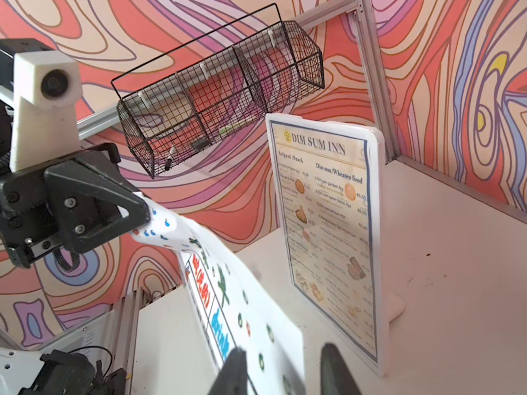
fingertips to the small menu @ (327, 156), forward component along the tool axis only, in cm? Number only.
29.8
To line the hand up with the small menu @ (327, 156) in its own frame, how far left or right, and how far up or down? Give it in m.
right 0.048; down 0.061
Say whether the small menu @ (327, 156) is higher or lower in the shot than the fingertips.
higher
